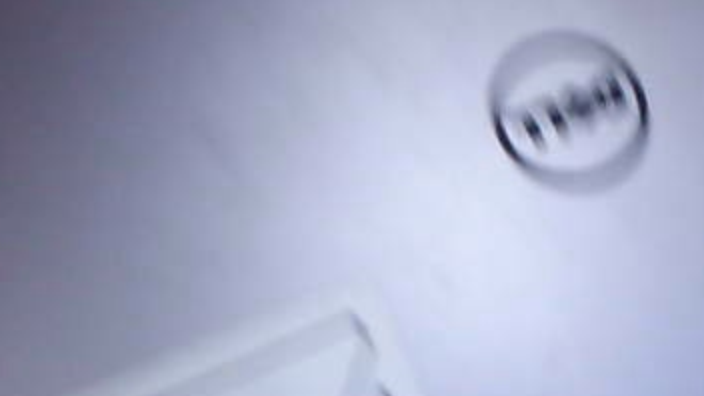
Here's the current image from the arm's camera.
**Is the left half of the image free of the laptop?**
yes

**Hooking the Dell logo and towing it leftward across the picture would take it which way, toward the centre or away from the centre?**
toward the centre

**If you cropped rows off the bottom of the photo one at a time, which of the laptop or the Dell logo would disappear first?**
the laptop

